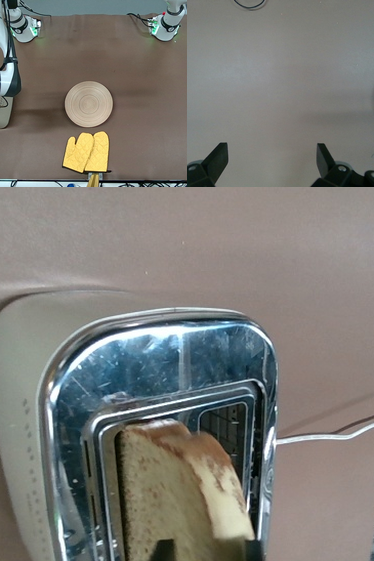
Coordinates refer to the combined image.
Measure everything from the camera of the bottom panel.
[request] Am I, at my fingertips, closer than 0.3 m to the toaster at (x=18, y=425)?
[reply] yep
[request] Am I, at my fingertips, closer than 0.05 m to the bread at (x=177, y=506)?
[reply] yep
